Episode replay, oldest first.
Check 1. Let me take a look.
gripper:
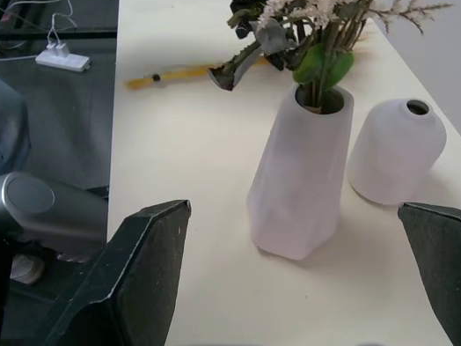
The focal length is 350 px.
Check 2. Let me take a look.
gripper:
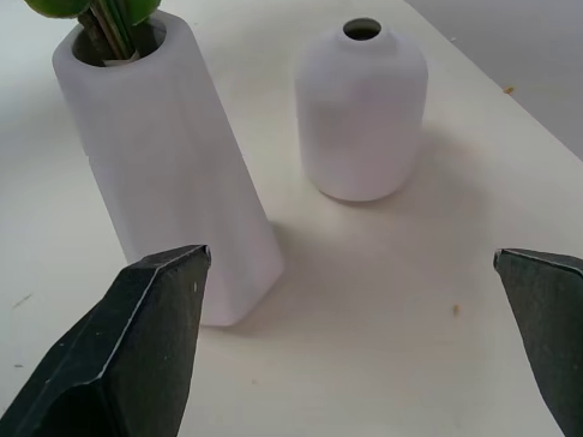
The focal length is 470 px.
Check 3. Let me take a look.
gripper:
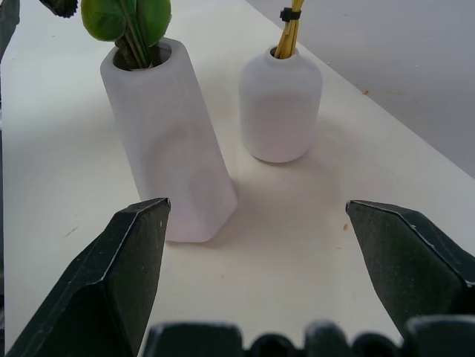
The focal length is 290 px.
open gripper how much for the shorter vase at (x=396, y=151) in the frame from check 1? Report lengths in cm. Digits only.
6.8

